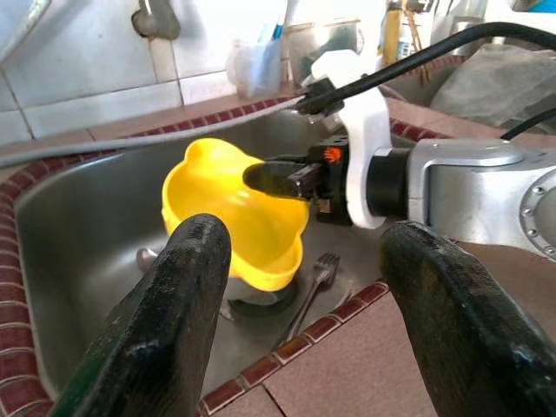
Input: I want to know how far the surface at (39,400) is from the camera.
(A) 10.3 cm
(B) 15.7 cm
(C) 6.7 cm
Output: (B)
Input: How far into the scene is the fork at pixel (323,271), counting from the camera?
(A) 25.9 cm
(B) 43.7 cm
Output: (B)
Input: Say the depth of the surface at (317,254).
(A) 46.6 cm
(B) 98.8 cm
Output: (A)
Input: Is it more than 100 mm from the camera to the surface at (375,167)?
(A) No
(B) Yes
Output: (B)
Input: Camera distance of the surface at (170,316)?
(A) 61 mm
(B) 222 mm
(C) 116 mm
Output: (A)
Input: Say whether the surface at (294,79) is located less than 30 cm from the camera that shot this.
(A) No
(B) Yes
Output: (A)
